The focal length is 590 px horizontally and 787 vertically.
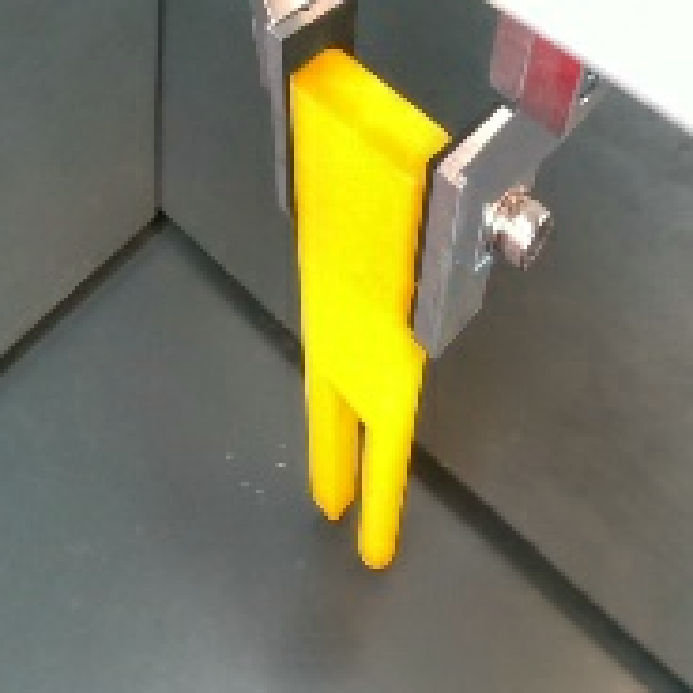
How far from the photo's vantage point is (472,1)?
0.253 m

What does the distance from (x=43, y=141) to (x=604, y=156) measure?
0.263m

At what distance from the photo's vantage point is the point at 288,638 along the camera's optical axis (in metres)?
0.232

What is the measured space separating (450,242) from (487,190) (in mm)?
10

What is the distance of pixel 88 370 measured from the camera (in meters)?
0.290

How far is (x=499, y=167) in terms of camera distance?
11.3 centimetres

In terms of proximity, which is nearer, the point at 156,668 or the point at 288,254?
the point at 156,668

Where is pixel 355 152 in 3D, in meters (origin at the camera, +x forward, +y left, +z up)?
(0.129, -0.002, 0.032)

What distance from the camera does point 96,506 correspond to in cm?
25.7

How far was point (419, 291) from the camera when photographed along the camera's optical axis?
0.129m

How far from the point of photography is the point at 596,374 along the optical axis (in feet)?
0.752

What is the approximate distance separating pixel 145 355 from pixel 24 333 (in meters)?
0.060

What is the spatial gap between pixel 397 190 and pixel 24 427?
0.228 m

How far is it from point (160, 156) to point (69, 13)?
68 mm

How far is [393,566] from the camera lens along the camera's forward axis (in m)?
0.247

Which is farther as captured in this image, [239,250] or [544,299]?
[239,250]

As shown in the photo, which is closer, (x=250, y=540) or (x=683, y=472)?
(x=683, y=472)

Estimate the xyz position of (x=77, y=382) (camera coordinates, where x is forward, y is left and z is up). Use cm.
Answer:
(28.7, 13.3, -1.3)

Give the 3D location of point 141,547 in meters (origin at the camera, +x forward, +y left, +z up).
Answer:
(0.248, 0.088, -0.065)

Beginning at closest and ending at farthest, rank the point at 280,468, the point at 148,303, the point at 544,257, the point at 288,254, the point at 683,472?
the point at 683,472, the point at 544,257, the point at 280,468, the point at 288,254, the point at 148,303

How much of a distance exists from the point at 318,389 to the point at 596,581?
4.90 inches

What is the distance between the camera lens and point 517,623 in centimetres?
23.7

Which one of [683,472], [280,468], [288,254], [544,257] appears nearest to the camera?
[683,472]
